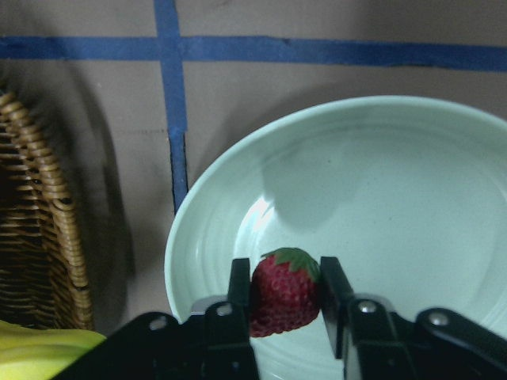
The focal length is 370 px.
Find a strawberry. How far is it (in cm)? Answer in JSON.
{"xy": [283, 286], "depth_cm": 13.9}
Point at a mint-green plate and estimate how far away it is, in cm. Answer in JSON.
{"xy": [386, 184], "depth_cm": 17.2}
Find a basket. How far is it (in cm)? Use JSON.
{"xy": [44, 292], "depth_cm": 22.3}
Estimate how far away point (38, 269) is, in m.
0.214
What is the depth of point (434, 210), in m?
0.176
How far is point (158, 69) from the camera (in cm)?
16.5
